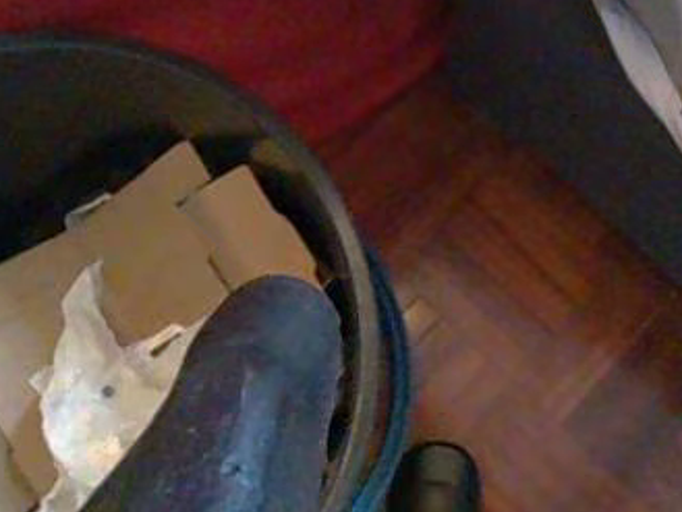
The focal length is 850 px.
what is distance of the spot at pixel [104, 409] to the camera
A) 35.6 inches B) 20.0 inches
B)

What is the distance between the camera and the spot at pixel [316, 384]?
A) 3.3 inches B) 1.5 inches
A)

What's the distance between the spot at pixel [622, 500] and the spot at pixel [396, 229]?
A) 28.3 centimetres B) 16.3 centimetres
A)

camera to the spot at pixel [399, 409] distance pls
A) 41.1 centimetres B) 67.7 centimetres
A)

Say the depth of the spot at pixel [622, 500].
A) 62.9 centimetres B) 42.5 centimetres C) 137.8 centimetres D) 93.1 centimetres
A)

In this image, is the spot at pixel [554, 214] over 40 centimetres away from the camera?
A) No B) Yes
B)

